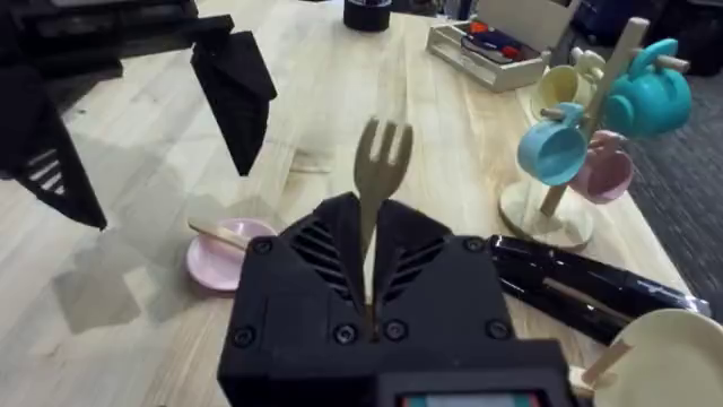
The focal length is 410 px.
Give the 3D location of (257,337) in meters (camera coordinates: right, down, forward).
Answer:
(-0.029, 0.037, 0.108)

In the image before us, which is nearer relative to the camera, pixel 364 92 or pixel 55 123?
pixel 55 123

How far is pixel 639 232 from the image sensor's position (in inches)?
17.51

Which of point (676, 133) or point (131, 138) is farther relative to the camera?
point (676, 133)

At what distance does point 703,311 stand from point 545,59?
48.9cm

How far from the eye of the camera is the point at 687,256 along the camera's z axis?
5.049ft

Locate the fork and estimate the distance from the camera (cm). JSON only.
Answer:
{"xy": [379, 170], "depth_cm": 18.8}

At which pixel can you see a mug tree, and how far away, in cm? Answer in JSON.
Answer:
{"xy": [588, 135], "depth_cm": 37.0}

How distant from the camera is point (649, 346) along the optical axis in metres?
0.262

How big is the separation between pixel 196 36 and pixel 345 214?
19.4 centimetres

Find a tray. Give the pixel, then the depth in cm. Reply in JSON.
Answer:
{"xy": [490, 45], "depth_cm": 68.3}

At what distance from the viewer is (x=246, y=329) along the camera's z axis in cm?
11.1

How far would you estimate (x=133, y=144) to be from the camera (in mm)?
473

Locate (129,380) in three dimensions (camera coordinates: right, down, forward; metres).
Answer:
(-0.162, 0.125, 0.282)

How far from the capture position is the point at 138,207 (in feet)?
1.315

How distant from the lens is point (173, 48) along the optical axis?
0.284 meters

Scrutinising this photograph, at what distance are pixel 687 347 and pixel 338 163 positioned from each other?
1.157ft

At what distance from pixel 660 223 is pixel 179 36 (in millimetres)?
1915

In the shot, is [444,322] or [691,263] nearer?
[444,322]

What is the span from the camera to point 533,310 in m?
0.358
